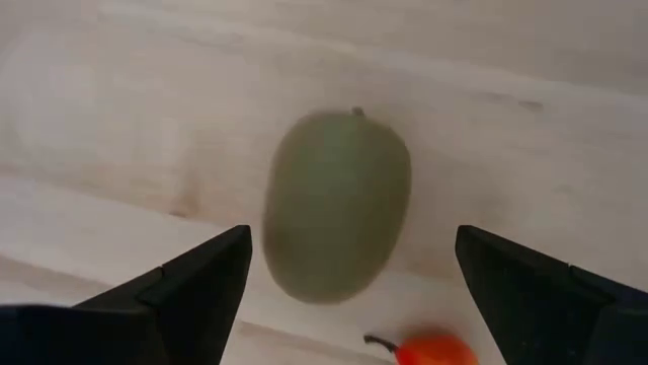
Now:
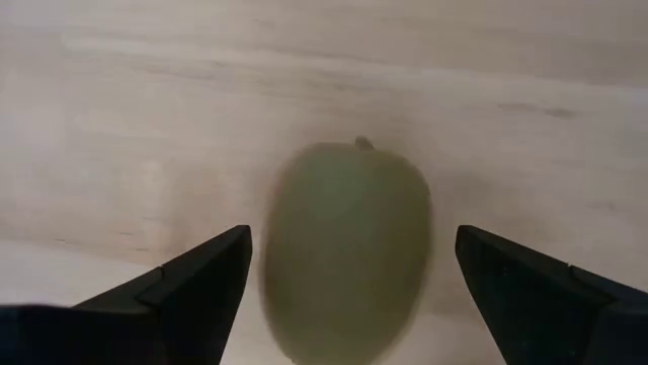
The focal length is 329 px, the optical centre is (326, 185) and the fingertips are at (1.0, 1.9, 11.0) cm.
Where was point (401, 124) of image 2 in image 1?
[392, 100]
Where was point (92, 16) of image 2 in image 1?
out of view
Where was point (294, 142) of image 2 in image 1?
[299, 112]
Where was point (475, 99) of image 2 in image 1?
[459, 87]
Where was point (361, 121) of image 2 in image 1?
[358, 94]
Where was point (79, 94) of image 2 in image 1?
[113, 56]
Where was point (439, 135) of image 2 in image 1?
[425, 114]
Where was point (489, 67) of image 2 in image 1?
[474, 60]
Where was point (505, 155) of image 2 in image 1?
[482, 139]
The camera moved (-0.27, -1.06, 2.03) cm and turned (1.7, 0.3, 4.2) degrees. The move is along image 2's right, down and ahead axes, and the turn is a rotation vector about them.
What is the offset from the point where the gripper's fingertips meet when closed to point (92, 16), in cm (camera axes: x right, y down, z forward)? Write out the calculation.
Same point in image 1: out of view, so can't triangulate
Depth by eye ≈ 13.1 cm
Right of the camera ≈ -9.5 cm
Down from the camera ≈ -6.8 cm
Offset = (right, down, depth) - fingertips = (-9.5, -6.8, 13.1) - (1.0, 1.9, 11.0) = (-10.5, -8.7, 2.1) cm
Is that point where the fingertips would close? no
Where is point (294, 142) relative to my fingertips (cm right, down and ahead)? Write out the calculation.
Same point in image 1: (299, 112)
Lens distortion: small
Without the rotation = (299, 112) rotated by (-1.7, -0.3, -4.2) degrees = (293, 124)
Parallax in y = 124 - 142 = -18 px
Pixels from centre = 124 - 185 = -61 px
Depth = (focal length × move down - pixels from centre × move ahead) / parallax = (329 × (-1.06) - (-61) × 2.03) / (-18) = (-348.74 - (-123.83)) / (-18) = -224.91 / (-18) = 12.5 cm
Right of the camera = (x - centre x) × depth / focal length = (294 - 326) × 12.5 / 329 = -1.2 cm
Down from the camera = (y - centre y) × depth / focal length = (142 - 185) × 12.5 / 329 = -1.6 cm
Offset = (right, down, depth) - fingertips = (-1.2, -1.6, 12.5) - (1.0, 1.9, 11.0) = (-2.2, -3.5, 1.5) cm
Is that point where the fingertips would close? no
